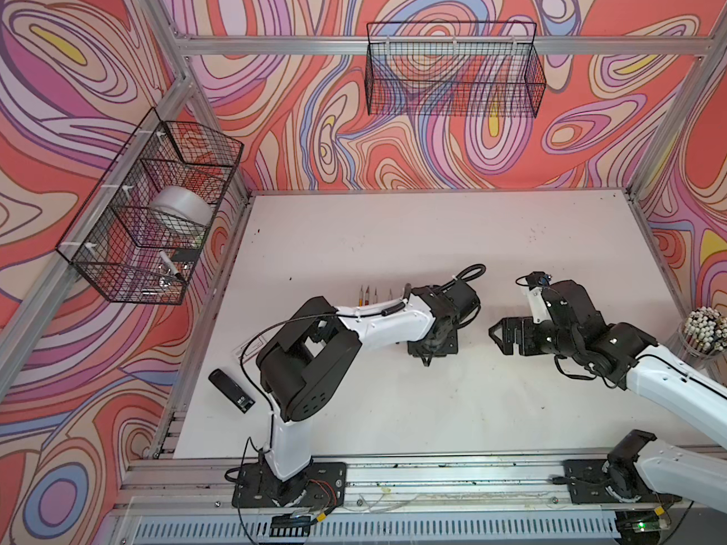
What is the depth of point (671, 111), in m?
1.06
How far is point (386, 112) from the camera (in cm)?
107.3
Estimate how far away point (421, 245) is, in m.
1.10
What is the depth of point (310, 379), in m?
0.48
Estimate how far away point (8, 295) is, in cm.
55.4
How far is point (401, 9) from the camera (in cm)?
88.1
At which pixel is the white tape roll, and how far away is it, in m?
(183, 210), 0.739 m
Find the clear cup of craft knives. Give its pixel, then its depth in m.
(706, 332), 0.743 m
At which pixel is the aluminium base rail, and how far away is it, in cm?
(390, 503), 73.9 cm
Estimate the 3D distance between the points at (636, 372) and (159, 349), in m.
0.91
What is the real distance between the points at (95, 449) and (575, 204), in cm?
121.4
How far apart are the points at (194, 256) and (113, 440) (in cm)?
36.0
